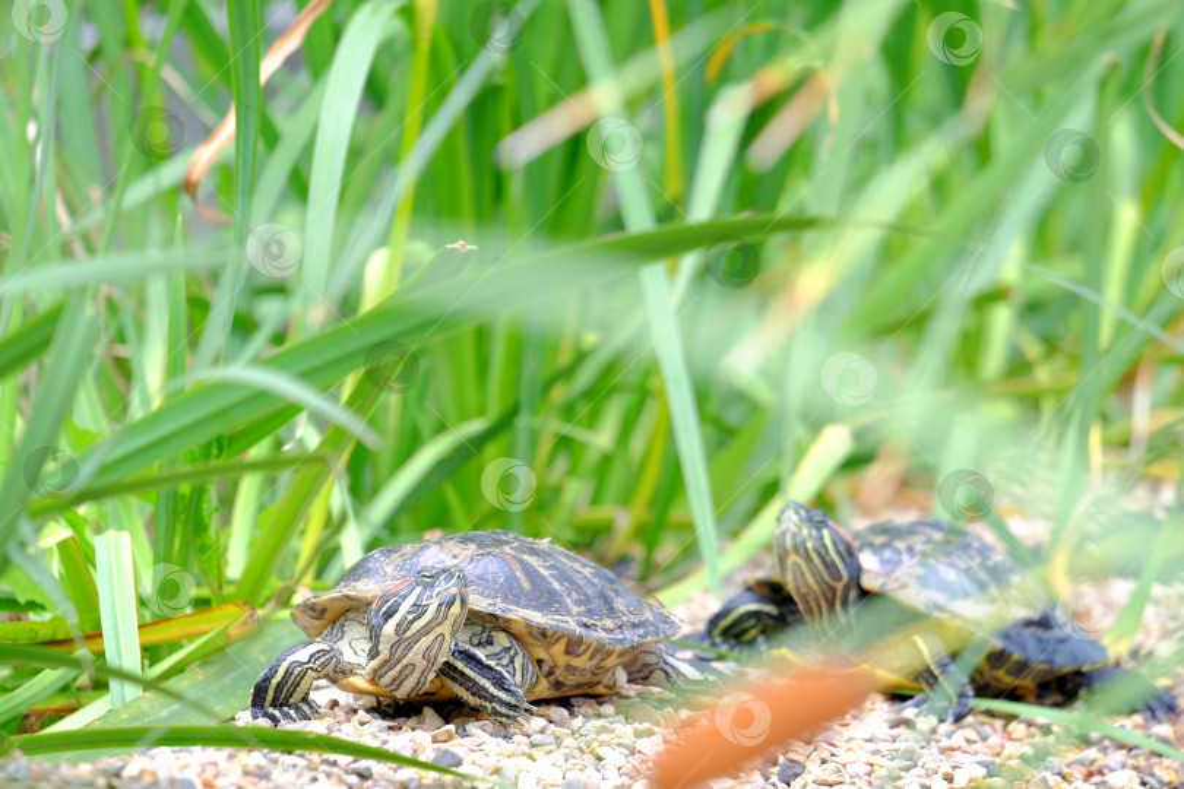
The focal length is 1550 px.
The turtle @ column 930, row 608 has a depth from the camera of 73.4 cm.
